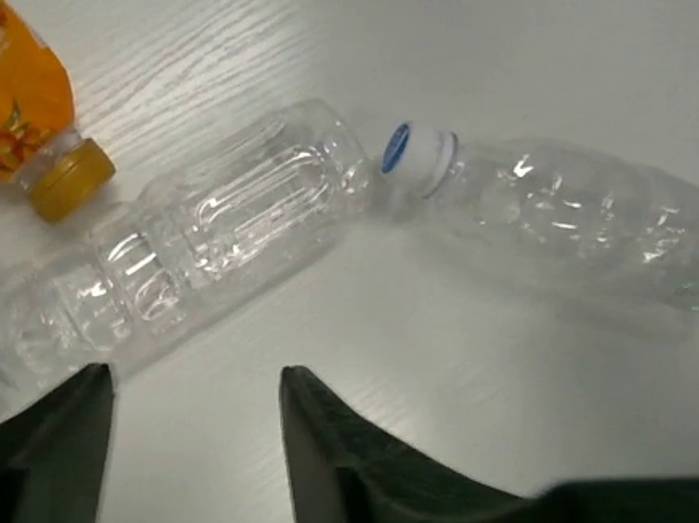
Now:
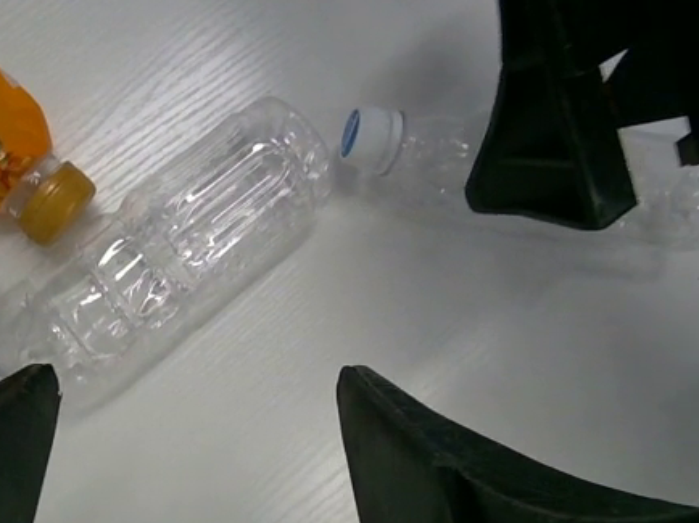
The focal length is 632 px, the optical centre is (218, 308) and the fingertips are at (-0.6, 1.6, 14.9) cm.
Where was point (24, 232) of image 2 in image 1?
[33, 206]
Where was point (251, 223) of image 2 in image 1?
[277, 234]
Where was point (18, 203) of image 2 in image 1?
[30, 177]
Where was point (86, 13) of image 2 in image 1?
out of view
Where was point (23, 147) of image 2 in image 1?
[42, 118]
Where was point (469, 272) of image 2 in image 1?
[493, 311]
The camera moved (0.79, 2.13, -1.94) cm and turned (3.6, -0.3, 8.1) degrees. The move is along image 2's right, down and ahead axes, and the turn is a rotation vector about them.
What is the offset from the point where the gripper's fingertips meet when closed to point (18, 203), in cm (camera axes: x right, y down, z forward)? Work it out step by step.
Same point in image 1: (30, 177)
Lens distortion: small
Without the rotation = (30, 177) rotated by (-3.6, 0.3, -8.1) degrees = (22, 245)
Disparity in y = 245 - 203 = 42 px
Pixels from centre = 245 - 308 = -63 px
Depth = (focal length × move down - pixels from centre × move ahead) / disparity = (632 × 2.13 - (-63) × (-1.94)) / 42 = (1346.16 - 122.22) / 42 = 1223.94 / 42 = 29.1 cm
Right of the camera = (x - centre x) × depth / focal length = (18 - 218) × 29.1 / 632 = -9.2 cm
Down from the camera = (y - centre y) × depth / focal length = (203 - 308) × 29.1 / 632 = -4.8 cm
From the fingertips = (right, down, depth) - fingertips = (-9.2, -4.8, 29.1) - (-0.6, 1.6, 14.9) = (-8.6, -6.4, 14.2) cm
Between the fingers? no
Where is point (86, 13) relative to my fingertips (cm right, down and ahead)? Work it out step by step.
Same point in image 1: out of view, so can't triangulate
Estimated depth ≈ 33.0 cm
Right of the camera = (x - centre x) × depth / focal length = (86 - 218) × 33.0 / 632 = -6.9 cm
Down from the camera = (y - centre y) × depth / focal length = (13 - 308) × 33.0 / 632 = -15.4 cm
From the fingertips = (right, down, depth) - fingertips = (-6.9, -15.4, 33.0) - (-0.6, 1.6, 14.9) = (-6.3, -17.0, 18.1) cm
Between the fingers? no
